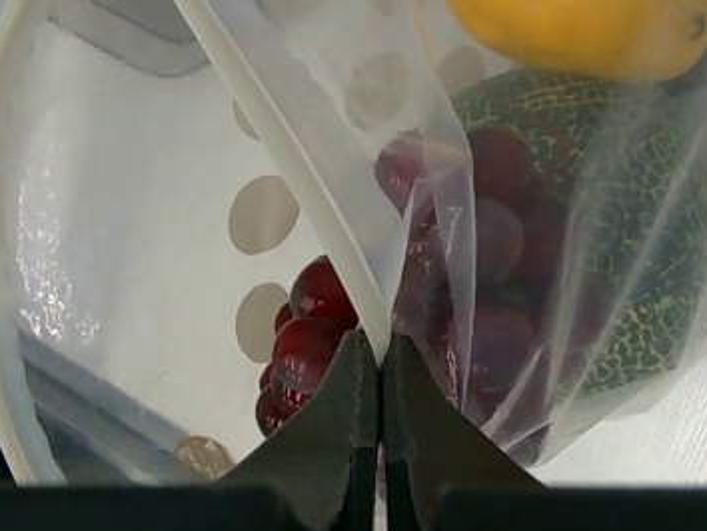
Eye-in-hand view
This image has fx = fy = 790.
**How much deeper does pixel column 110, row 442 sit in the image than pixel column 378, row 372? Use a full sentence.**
The difference in camera distance, pixel column 110, row 442 minus pixel column 378, row 372, is 38.2 cm.

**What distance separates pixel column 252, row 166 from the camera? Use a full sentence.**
From where the picture was taken, pixel column 252, row 166 is about 41.9 cm away.

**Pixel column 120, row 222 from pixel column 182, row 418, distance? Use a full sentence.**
distance from pixel column 120, row 222 to pixel column 182, row 418 is roughly 12.3 cm

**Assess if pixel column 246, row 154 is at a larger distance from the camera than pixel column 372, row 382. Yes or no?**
Yes

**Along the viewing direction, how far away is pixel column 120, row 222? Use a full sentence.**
From where the picture was taken, pixel column 120, row 222 is about 47.5 cm away.

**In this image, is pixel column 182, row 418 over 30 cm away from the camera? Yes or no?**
Yes

